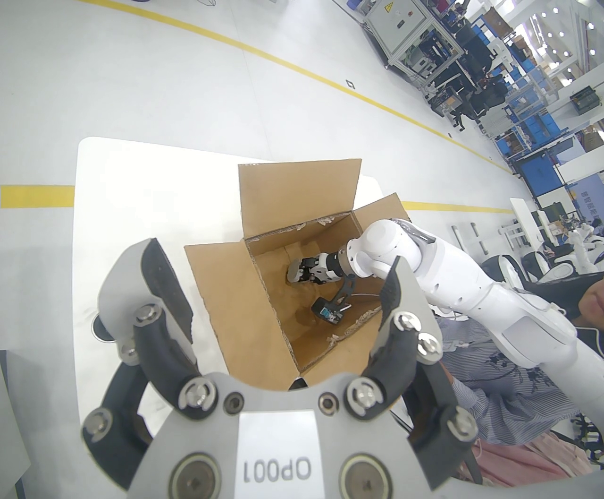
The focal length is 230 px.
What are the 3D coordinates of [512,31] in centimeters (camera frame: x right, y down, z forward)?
(496.8, -473.7, 418.8)

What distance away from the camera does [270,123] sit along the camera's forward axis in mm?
1746

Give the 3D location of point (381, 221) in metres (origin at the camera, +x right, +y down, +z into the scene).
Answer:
(0.169, -0.046, 0.401)

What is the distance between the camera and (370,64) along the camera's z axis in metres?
3.45

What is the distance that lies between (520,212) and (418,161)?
4.374 ft

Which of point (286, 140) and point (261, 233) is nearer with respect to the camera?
point (261, 233)

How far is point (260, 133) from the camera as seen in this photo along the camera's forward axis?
1654mm

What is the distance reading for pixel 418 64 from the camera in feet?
13.35

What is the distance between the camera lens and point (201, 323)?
0.45m

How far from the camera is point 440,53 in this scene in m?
4.05

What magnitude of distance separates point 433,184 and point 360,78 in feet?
5.89

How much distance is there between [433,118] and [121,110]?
5283mm

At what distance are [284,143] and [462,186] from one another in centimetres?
368.1

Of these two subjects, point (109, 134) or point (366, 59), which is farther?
point (366, 59)

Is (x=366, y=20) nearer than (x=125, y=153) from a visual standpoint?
No

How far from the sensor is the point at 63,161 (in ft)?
3.09

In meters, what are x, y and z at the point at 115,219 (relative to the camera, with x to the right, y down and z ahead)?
(-0.337, -0.054, 0.430)

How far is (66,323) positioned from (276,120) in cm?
184.2

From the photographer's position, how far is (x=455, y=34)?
11.974 ft

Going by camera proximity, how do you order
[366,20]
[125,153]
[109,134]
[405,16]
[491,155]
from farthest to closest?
[491,155], [366,20], [405,16], [109,134], [125,153]

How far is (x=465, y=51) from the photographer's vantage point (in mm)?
3750

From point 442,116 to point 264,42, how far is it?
15.299ft

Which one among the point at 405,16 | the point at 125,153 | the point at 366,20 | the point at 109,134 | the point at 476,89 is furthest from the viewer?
the point at 476,89
